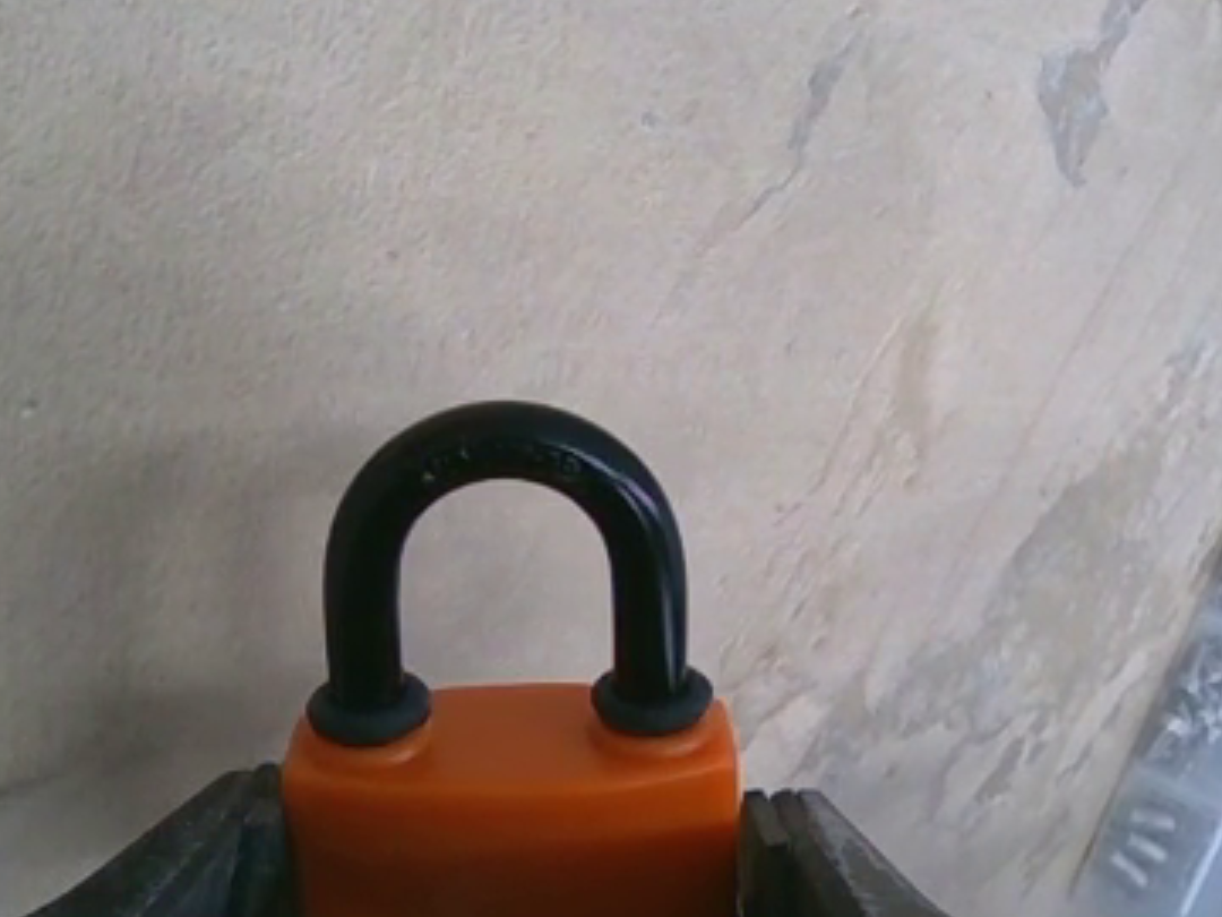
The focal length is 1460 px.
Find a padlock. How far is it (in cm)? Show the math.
Position in the image: (507, 813)
Endpoints: (283, 786), (737, 769)
Size in the image = sqrt((737 - 283)**2 + (786 - 769)**2) = 454 px
Actual size ~ 4.0 cm
Distance = focal length * actual size / size in the image = 1460 * 4.0 / 454 = 12.9 cm
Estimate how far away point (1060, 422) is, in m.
0.313
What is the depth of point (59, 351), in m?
0.134
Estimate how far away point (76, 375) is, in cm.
13.6
